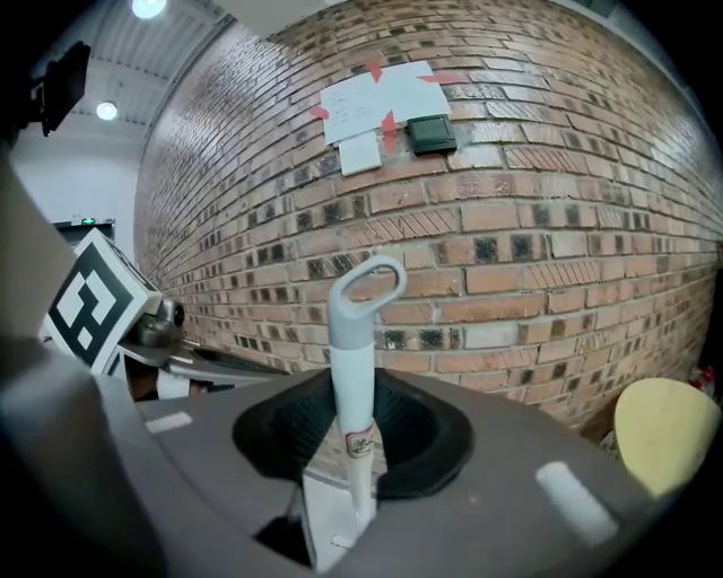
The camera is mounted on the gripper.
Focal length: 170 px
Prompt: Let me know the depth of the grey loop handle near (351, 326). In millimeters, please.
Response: That's 78 mm.

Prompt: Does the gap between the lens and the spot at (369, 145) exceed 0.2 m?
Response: yep

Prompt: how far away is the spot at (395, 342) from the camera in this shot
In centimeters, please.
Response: The spot at (395, 342) sits about 37.4 cm away.

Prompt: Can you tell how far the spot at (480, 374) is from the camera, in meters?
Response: 0.318 m from the camera.

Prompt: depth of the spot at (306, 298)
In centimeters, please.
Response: Roughly 43.4 cm.

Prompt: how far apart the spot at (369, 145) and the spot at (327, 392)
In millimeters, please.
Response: Around 438 mm.

